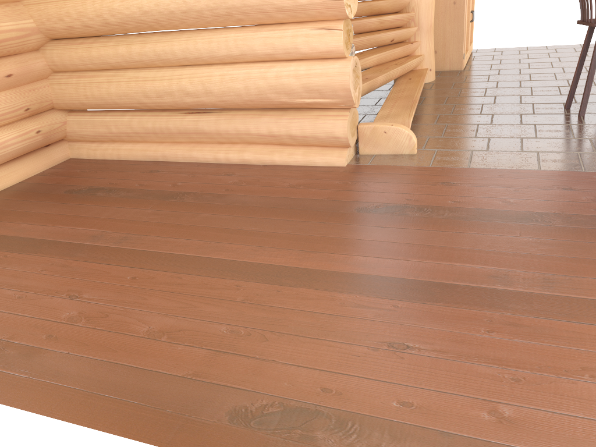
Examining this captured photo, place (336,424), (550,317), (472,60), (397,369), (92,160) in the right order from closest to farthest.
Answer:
(336,424) < (397,369) < (550,317) < (92,160) < (472,60)

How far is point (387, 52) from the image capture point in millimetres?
6362

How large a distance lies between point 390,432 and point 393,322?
0.66 meters

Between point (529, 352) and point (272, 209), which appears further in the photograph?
point (272, 209)

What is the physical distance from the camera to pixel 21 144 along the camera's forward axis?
493 cm

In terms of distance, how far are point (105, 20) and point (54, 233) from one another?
207cm

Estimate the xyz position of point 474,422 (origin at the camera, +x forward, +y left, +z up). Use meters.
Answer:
(1.88, -0.64, -0.72)

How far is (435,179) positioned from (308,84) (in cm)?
129

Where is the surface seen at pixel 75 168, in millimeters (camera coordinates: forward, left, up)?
(5162, 2226, 550)

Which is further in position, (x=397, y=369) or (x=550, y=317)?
(x=550, y=317)

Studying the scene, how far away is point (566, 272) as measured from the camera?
8.79ft

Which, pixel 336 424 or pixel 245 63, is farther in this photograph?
pixel 245 63

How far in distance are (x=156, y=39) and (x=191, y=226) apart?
2005mm

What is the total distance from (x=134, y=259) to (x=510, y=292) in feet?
7.27

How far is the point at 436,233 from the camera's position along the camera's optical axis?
126 inches

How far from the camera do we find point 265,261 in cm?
309

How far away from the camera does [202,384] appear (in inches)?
86.3

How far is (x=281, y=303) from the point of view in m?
2.68

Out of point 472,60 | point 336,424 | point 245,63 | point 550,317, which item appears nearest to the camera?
point 336,424

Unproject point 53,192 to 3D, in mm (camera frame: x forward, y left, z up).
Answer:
(4567, 2166, 270)

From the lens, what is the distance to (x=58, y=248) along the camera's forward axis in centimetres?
354

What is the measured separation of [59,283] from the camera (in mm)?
3093

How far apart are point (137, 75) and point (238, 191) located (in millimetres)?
1684
